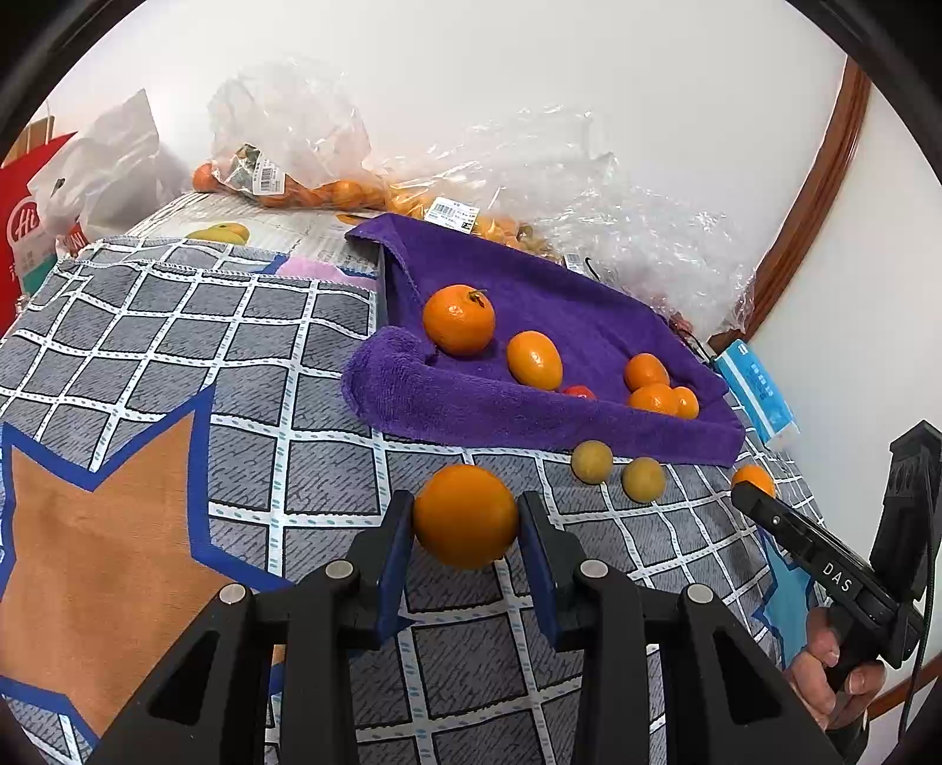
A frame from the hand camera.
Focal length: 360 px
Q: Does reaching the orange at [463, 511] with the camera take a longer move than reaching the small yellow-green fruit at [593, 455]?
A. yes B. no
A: B. no
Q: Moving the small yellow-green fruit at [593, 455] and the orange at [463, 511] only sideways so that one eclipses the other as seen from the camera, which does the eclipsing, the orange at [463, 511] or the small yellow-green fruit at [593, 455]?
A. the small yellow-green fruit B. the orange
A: B. the orange
